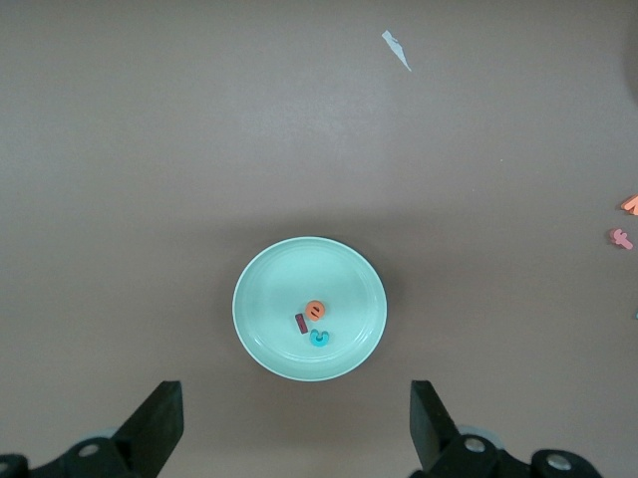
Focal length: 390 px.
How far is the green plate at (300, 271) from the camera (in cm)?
50.2
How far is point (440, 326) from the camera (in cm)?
52.7
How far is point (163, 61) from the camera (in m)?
0.458
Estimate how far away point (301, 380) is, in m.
0.545
